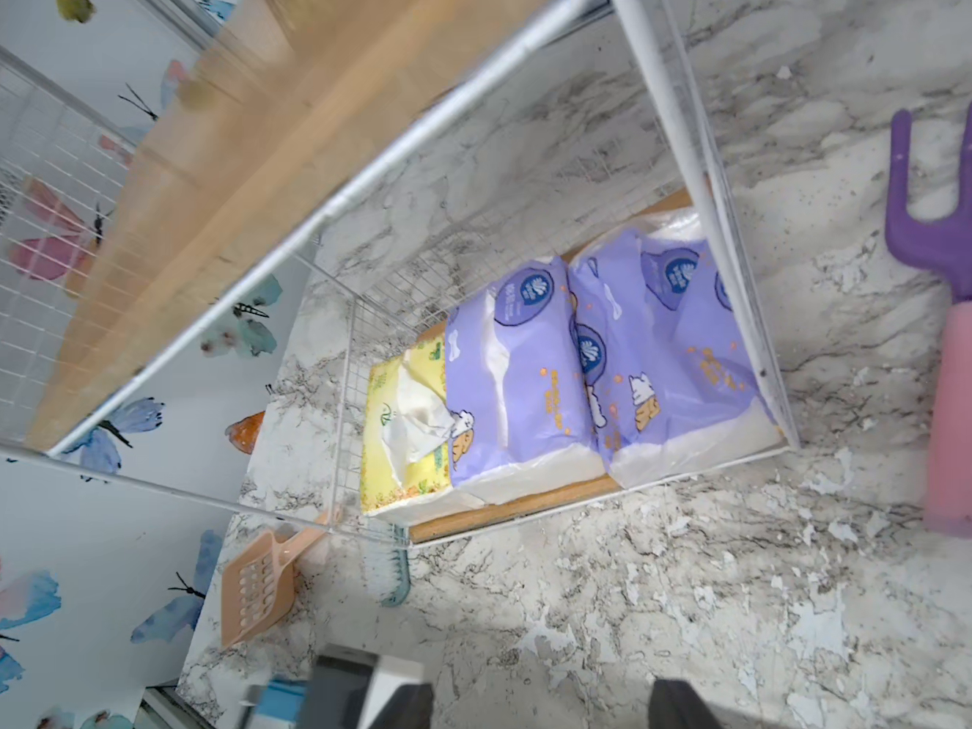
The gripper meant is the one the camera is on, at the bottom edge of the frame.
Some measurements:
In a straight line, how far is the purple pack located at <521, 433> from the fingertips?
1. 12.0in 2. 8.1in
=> 2. 8.1in
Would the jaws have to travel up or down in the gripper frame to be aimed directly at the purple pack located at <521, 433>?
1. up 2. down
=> 2. down
